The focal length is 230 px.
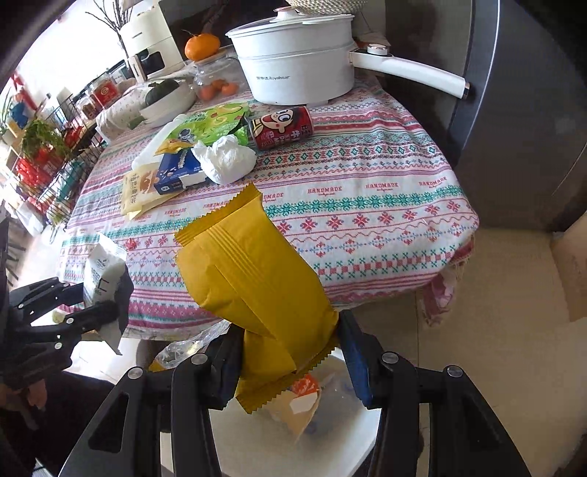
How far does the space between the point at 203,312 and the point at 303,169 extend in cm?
21.1

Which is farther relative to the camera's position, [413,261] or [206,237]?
[413,261]

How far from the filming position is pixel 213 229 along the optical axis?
0.09 meters

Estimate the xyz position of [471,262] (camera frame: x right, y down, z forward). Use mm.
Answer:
(473, 11, 471)

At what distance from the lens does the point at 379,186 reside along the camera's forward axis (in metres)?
0.25

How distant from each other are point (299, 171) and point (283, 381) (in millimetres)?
249

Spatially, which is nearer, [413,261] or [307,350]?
[307,350]

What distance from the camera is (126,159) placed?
1.318ft

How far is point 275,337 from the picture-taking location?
0.09 m

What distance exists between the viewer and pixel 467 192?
37.9cm

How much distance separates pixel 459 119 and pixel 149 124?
0.70 m

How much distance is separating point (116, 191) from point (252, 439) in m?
0.53

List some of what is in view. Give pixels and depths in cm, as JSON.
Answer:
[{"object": "yellow snack bag", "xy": [252, 279], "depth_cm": 8.6}, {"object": "white bin", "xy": [330, 421], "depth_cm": 30.7}]

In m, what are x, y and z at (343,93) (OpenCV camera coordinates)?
(0.089, -0.303, 0.327)

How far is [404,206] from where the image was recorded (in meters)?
0.23

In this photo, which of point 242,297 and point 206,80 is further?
point 206,80

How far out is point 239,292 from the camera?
0.273ft

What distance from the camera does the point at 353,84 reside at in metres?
0.35
